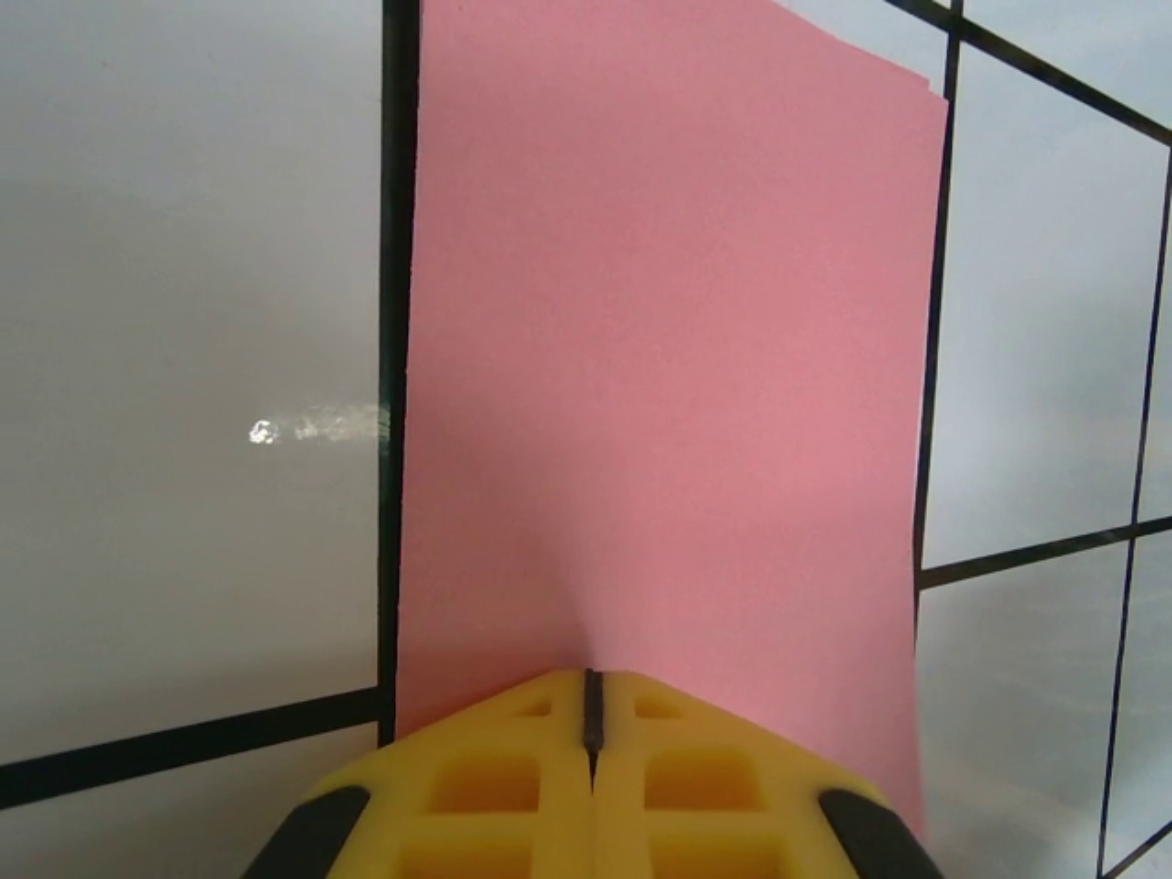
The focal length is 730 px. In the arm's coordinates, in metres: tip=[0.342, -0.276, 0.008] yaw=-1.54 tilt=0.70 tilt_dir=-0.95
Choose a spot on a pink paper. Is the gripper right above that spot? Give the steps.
Pink paper: pixel (678, 209)
Going straight down, the gripper lands at: (583, 701)
Gap right in the image ≈ 0.014 m
Gap up in the image ≈ 0.065 m
Image right, in the arm's axes = (cos(yaw), sin(yaw)) = (cos(-1.54), sin(-1.54)) = (0.031, -1.000)
Image up, in the arm's axes = (-sin(yaw), cos(yaw)) = (1.000, 0.031)
Move = gap right × image right + gap up × image up = 0.014 × (0.031, -1.000) + 0.065 × (1.000, 0.031) = (0.065, -0.012) m
New position = tip + move = (0.342, -0.276) + (0.065, -0.012) = (0.407, -0.288) m
Distance to move = √(0.065² + (-0.012)²) = 0.066 m
Lined up (within 0.02 m)? 0.066 ≥ 0.02, so no
